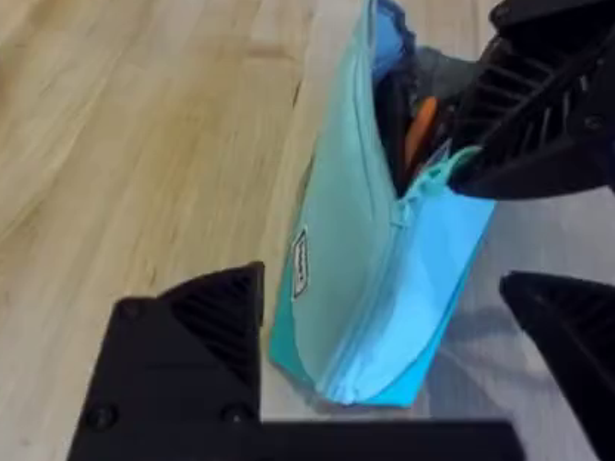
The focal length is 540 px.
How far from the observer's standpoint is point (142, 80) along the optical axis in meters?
0.39

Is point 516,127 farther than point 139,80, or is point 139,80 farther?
point 139,80

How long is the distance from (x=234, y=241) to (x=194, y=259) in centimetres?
2.6

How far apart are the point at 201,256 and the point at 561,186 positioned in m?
0.19

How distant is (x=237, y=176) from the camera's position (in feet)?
1.14

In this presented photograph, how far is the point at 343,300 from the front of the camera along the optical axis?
22.4 centimetres

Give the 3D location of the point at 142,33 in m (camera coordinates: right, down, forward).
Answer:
(-0.131, -0.156, 0.420)

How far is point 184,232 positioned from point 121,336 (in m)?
0.20

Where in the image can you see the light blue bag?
[371,279]

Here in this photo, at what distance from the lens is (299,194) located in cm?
34.2

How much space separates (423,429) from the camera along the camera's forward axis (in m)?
0.10

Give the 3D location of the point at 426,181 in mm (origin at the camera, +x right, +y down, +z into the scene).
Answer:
(46, -19, 216)

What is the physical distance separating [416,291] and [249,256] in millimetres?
111

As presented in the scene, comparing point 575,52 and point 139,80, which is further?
point 139,80

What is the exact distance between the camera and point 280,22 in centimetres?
43.9

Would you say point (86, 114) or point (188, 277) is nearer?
point (188, 277)

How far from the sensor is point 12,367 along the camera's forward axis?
26.4 cm

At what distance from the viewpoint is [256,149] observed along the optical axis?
0.36m
